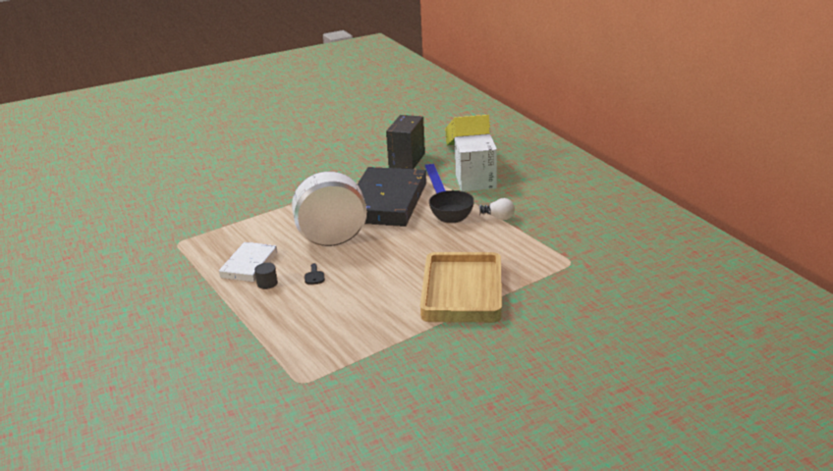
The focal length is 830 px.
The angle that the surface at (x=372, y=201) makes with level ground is 0°.
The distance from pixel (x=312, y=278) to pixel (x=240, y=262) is 0.090 m.
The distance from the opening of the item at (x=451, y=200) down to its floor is 0.017 m.
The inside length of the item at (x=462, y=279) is 0.102 m.
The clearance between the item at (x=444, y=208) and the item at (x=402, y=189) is 0.023 m.
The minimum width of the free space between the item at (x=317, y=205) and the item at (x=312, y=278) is 0.035 m.
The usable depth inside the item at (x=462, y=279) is 0.009 m.
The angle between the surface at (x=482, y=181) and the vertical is 0°.
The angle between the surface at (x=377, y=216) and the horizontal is 90°.
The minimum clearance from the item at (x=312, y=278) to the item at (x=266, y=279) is 0.029 m.
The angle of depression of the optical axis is 30°.
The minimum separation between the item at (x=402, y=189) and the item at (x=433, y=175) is 0.007 m.
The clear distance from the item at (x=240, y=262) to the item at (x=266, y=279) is 0.004 m.
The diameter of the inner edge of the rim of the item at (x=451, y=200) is 0.054 m.
